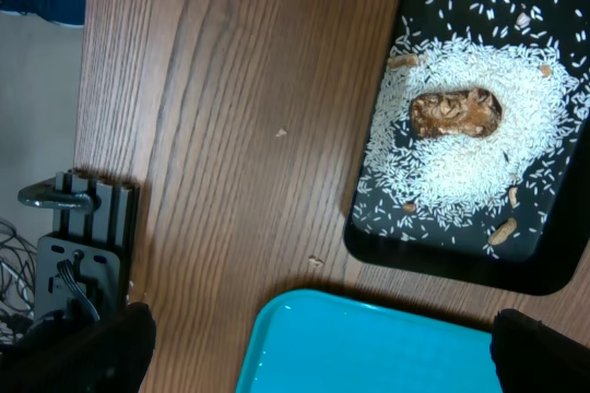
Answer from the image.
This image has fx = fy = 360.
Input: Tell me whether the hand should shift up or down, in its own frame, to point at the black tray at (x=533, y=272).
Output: down
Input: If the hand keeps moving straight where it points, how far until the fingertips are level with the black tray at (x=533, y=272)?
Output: 17.6 centimeters
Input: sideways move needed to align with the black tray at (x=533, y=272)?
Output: right: 18.2 centimeters
